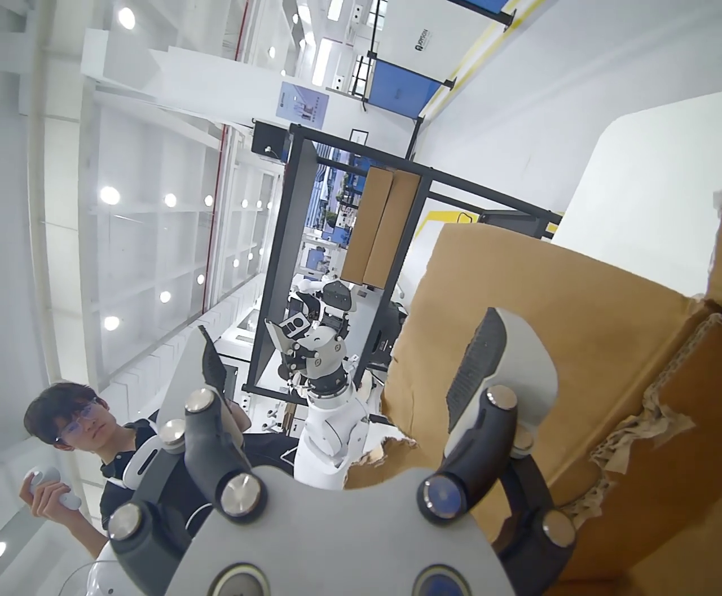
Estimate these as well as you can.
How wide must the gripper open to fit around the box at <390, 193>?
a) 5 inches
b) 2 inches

a) 5 inches

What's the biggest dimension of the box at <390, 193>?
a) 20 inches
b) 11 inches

b) 11 inches

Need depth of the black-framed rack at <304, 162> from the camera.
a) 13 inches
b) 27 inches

b) 27 inches

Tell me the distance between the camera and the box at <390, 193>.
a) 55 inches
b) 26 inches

b) 26 inches

